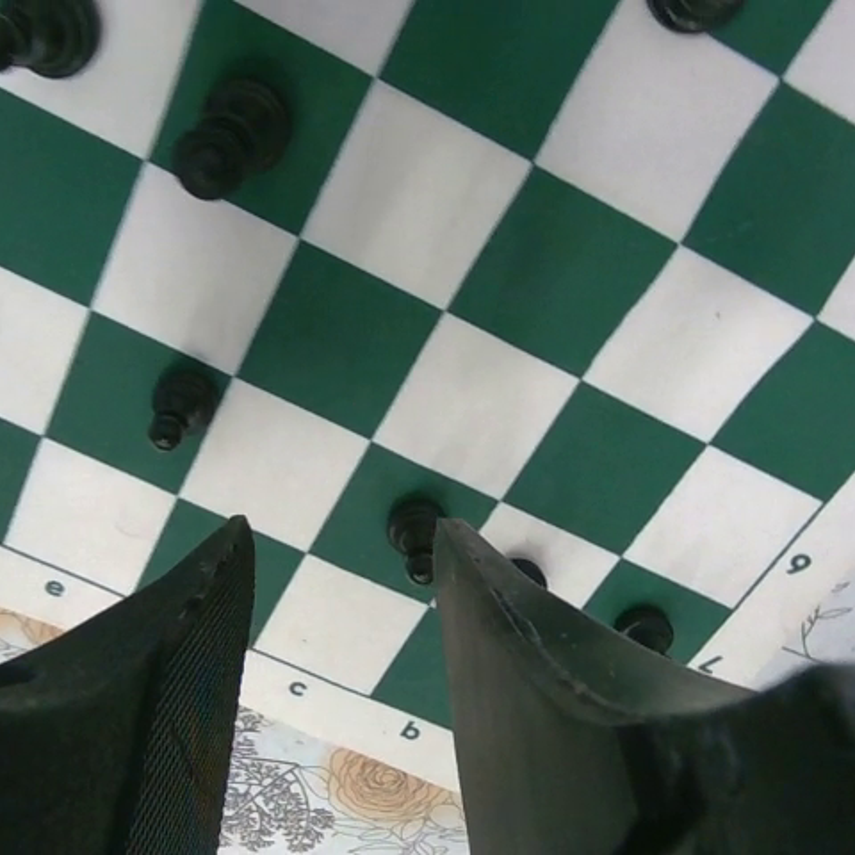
Relative to my fingertips, how far to the side is the chessboard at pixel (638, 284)?
right 6.6 centimeters

Is the small black pawn at pixel (187, 390) on the left or right of the gripper as seen in the photo?
left

Would a 9 centimeters advance of the TCP along its approach vector fall short of the chessboard?
no

How far should the end effector advance along its axis to be level with the small black pawn at pixel (187, 390)?
4.3 centimeters

